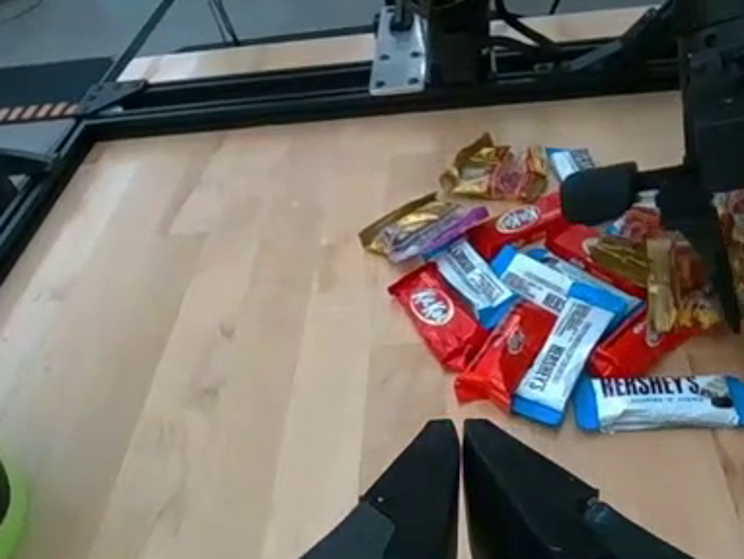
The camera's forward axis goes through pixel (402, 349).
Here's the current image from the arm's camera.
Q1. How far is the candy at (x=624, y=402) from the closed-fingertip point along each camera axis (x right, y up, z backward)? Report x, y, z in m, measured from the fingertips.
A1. 0.108, -0.009, -0.224

